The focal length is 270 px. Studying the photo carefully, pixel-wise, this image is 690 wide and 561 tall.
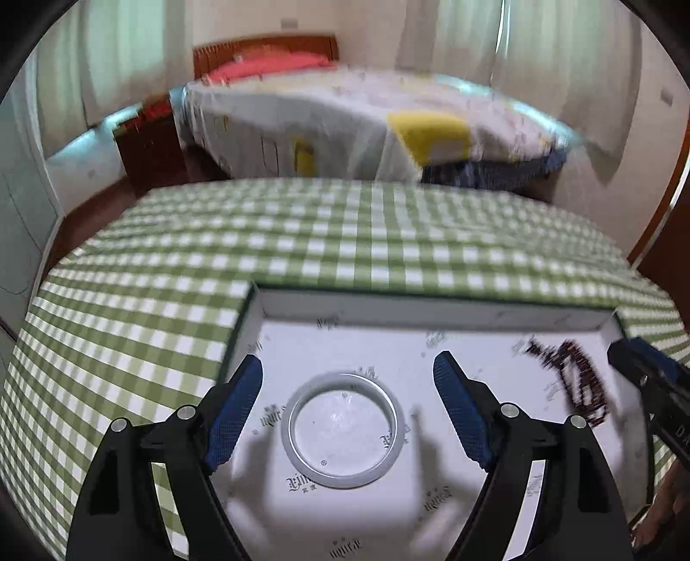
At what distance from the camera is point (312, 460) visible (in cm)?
12.5

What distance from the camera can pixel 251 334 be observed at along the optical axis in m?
0.160

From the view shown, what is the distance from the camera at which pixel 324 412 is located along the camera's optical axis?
144 mm

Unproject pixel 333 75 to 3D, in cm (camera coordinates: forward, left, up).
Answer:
(99.5, 7.5, 105.9)

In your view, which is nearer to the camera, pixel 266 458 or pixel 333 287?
pixel 266 458

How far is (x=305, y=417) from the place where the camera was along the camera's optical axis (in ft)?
0.463

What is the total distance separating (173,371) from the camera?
0.500 ft

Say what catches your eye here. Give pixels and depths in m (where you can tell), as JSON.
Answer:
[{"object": "wooden nightstand", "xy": [147, 147], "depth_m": 1.199}, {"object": "pale jade bangle", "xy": [344, 430]}, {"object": "green-edged box", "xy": [431, 310], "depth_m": 0.177}]

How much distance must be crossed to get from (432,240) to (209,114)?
1265 millimetres

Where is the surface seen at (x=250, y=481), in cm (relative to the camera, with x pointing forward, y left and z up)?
(11.2, 5.5, -10.8)

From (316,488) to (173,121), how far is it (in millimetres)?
2025

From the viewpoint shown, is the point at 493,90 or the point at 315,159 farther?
the point at 493,90

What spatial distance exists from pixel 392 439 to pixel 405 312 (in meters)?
0.085

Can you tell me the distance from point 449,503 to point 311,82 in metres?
1.023

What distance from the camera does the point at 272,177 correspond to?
67.7 cm

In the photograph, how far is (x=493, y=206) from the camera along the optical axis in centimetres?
33.5

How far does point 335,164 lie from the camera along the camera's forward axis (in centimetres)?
45.6
